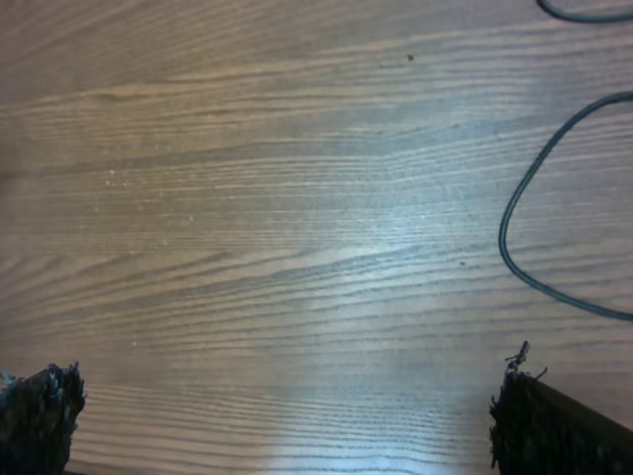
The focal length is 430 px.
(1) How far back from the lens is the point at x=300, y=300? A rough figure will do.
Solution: Around 35 cm.
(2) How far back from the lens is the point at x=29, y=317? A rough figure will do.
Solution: Around 41 cm.
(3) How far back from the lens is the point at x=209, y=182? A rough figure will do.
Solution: Around 37 cm.
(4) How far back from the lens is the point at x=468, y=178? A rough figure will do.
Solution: Around 32 cm.
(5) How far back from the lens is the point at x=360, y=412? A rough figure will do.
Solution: Around 33 cm.
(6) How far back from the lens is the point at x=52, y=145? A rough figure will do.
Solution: Around 42 cm.
